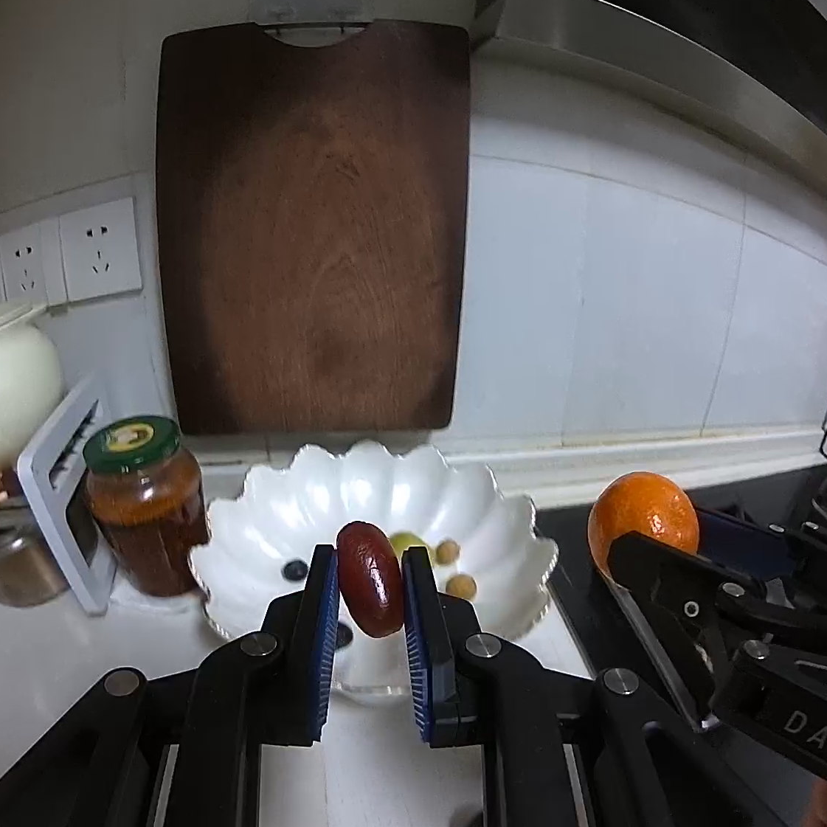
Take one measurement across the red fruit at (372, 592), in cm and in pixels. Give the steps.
Physical size ~ 3.2 cm
Edge pixels: (358, 521), (381, 636)
Size in the image = sqrt((381 - 358)**2 + (636 - 521)**2) = 117 px
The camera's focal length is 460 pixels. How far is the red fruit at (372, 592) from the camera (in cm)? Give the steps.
Depth = focal length * physical size / size in the image = 460 * 3.2 / 117 = 12.6 cm
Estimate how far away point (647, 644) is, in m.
0.296
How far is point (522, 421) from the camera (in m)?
0.492
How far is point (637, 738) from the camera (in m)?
0.050
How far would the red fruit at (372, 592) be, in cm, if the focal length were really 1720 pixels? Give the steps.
Depth = focal length * physical size / size in the image = 1720 * 3.2 / 117 = 47.0 cm
